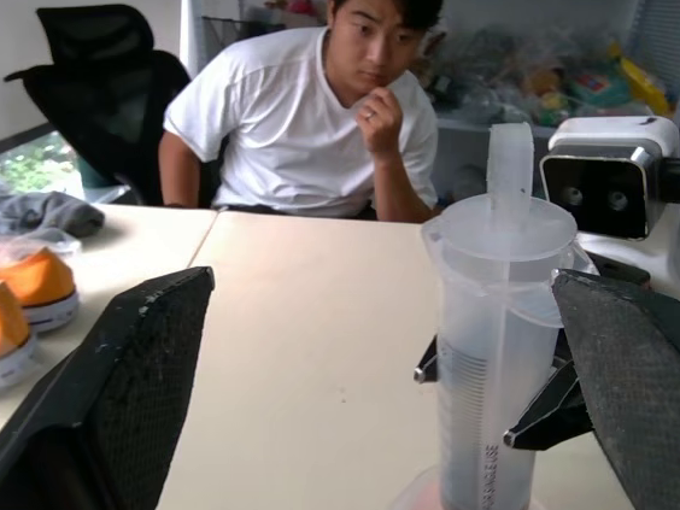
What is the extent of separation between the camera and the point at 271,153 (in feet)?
3.184

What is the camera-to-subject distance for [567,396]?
0.489ft

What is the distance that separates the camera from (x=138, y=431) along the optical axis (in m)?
0.066

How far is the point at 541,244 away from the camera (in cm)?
14.1

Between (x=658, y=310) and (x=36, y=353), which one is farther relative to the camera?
(x=36, y=353)

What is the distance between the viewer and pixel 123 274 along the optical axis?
52.3 centimetres

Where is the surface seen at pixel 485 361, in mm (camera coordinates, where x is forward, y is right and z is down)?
(152, 46, 34)

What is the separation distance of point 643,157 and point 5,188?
2.211 ft

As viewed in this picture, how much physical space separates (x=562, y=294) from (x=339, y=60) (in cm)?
84.7

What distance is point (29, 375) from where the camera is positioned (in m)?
0.378

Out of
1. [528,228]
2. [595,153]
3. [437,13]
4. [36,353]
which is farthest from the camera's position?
[437,13]

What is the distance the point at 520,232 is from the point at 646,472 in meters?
0.084

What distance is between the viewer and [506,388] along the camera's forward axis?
0.505 ft

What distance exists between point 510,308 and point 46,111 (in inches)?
42.61

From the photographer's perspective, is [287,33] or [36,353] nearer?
[36,353]

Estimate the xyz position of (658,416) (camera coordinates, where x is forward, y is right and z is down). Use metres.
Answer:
(0.069, 0.046, 0.024)

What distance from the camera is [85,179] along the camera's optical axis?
1.111 metres

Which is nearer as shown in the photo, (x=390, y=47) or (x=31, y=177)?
(x=390, y=47)

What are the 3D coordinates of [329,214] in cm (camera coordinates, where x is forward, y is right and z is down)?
(106.2, -2.3, -9.2)

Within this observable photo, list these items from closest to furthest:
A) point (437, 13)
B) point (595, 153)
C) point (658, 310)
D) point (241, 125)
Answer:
point (658, 310)
point (595, 153)
point (437, 13)
point (241, 125)

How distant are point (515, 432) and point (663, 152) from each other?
0.118 metres

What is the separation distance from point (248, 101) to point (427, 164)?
397mm

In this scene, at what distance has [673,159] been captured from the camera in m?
0.174
